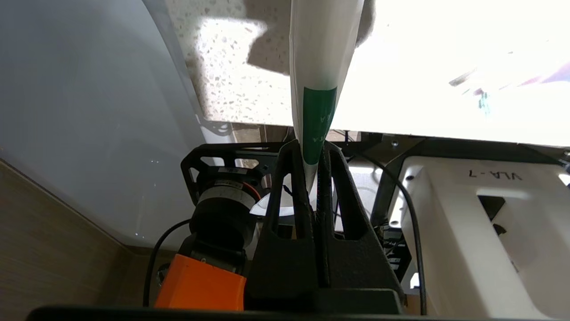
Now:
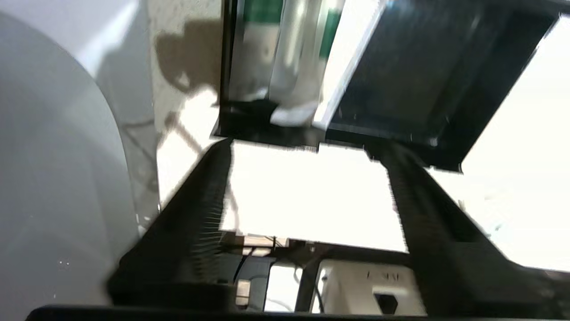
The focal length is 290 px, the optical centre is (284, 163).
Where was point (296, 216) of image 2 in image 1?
[381, 101]
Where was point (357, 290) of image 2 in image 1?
[456, 192]
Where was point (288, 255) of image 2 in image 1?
[363, 152]
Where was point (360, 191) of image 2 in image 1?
[492, 53]
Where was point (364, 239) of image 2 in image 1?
[482, 129]
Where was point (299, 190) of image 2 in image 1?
[387, 61]
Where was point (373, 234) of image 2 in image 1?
[499, 122]
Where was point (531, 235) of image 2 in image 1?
out of view
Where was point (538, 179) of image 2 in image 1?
out of view
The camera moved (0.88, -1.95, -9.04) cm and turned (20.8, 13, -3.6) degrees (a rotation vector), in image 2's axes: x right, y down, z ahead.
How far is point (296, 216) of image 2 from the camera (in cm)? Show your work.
Match in image 1: (381, 101)
Lens distortion: small
With the camera's turn undone = (381, 101) rotated by (-20.8, -13, 3.6) degrees = (311, 212)
Shift in x = 311 - 296 = 15 px
Pixels from centre = 311 - 284 = 27 px
Depth = (focal length * move right - pixels from centre * move ahead) / shift = (290 * 0.88 - 27 * (-9.04)) / 15 = (255.2 - (-244.08)) / 15 = 499.28 / 15 = 33.3 cm
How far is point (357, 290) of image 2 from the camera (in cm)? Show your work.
Match in image 1: (456, 192)
Lens distortion: small
With the camera's turn undone = (456, 192) rotated by (-20.8, -13, 3.6) degrees = (384, 308)
Shift in x = 384 - 357 = 27 px
Pixels from centre = 384 - 284 = 100 px
Depth = (focal length * move right - pixels from centre * move ahead) / shift = (290 * 0.88 - 100 * (-9.04)) / 27 = (255.2 - (-904)) / 27 = 1159.2 / 27 = 42.9 cm
